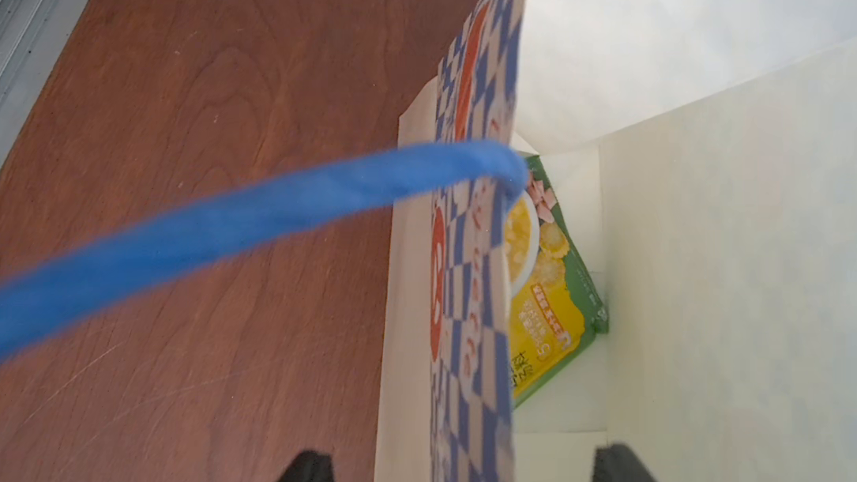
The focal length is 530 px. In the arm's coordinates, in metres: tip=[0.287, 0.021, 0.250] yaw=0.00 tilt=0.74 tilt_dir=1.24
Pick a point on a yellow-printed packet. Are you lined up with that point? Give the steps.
Yellow-printed packet: pixel (549, 282)
Where the gripper would land, going straight down: (468, 464)
Error right in the picture ≈ 0.118 m
Error up in the picture ≈ 0.034 m
Picture right, in the arm's axes = (cos(yaw), sin(yaw)) = (cos(0.00), sin(0.00)) = (1.000, 0.000)
Picture up, in the arm's axes = (-sin(yaw), cos(yaw)) = (0.000, 1.000)
Move = error right × picture right + error up × picture up = 0.118 × (1.000, 0.000) + 0.034 × (0.000, 1.000) = (0.118, 0.034) m
Goal = tip + move = (0.287, 0.021) + (0.118, 0.034) = (0.405, 0.055) m
Length of the move = √(0.118² + 0.034²) = 0.123 m
Lined up (within 0.02 m)? 0.123 ≥ 0.02, so no
